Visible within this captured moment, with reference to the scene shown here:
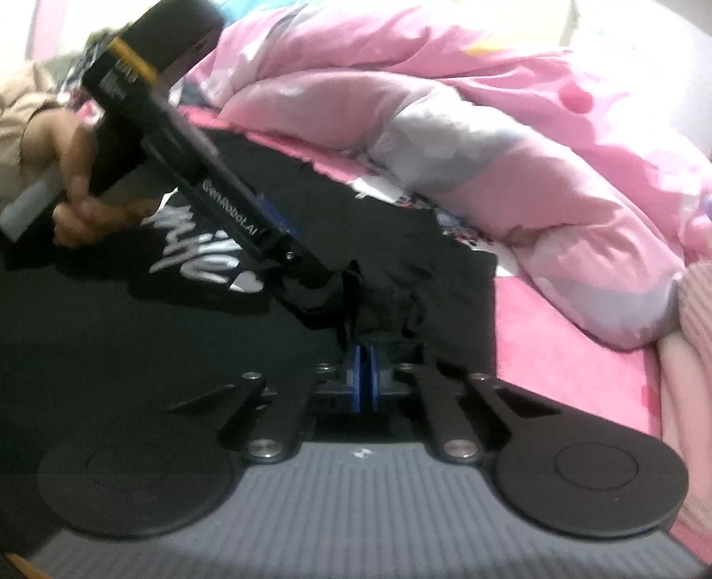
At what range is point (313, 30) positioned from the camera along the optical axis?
15.49 inches

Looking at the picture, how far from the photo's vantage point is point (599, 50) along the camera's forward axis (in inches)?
56.74

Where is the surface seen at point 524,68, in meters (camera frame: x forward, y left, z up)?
(0.327, -0.207, 0.263)

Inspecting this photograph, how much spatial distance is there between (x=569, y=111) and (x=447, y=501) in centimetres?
41.0

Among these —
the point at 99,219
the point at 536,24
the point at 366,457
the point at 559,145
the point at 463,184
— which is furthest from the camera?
the point at 536,24

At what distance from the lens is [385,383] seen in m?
0.09

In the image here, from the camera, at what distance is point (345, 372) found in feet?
0.33

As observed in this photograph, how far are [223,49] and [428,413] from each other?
70.0cm

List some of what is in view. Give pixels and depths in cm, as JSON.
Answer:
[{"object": "lettering", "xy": [196, 254], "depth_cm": 19.8}]

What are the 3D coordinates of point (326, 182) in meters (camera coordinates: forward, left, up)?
(0.398, 0.043, 0.112)

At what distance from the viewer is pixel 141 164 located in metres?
0.14

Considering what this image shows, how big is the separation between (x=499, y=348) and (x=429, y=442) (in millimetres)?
189

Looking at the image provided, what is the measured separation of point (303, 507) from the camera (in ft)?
0.14

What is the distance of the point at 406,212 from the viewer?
1.227 feet

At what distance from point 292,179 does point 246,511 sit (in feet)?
1.22

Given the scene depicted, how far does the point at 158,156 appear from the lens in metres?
0.12

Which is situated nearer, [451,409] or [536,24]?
[451,409]

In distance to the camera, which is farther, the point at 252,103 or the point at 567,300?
the point at 252,103
